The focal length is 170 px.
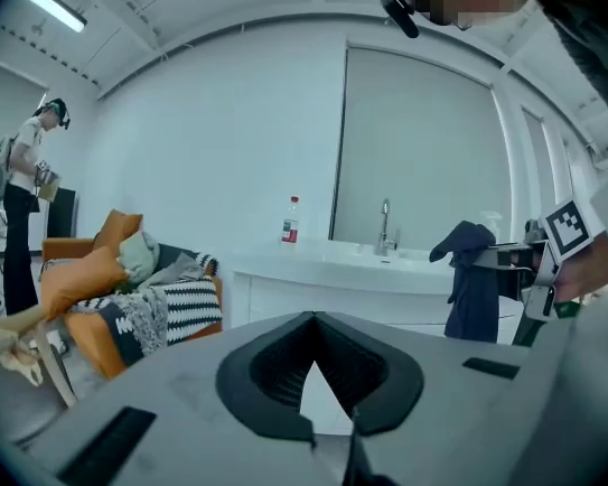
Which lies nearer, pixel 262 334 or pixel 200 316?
pixel 262 334

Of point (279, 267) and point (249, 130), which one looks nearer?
point (279, 267)

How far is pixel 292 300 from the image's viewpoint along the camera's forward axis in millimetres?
405

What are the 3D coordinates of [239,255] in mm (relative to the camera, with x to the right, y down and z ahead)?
(-148, 30, 374)

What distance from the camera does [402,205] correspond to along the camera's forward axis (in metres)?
0.962

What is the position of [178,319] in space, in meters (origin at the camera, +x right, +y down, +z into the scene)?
(-0.487, 0.305, 0.553)

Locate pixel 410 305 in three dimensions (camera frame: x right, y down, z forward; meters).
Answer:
(0.265, 0.160, 0.372)

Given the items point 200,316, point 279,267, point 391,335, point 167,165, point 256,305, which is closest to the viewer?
point 391,335

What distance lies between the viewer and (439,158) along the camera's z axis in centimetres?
89.8

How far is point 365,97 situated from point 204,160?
121.6cm

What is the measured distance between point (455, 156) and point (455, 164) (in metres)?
0.065

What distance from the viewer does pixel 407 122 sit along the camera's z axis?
0.912 m

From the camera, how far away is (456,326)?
0.196 meters

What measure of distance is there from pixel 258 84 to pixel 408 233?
1.420m

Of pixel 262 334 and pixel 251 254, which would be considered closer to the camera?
pixel 262 334

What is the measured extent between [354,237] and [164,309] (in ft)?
3.303

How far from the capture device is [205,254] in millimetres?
936

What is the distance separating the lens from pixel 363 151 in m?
0.973

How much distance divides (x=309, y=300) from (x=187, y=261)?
0.794 m

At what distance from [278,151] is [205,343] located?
972mm

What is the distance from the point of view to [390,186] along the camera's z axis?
38.01 inches

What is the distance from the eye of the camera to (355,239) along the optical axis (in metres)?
1.016

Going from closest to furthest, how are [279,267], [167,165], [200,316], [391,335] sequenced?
[391,335]
[279,267]
[200,316]
[167,165]
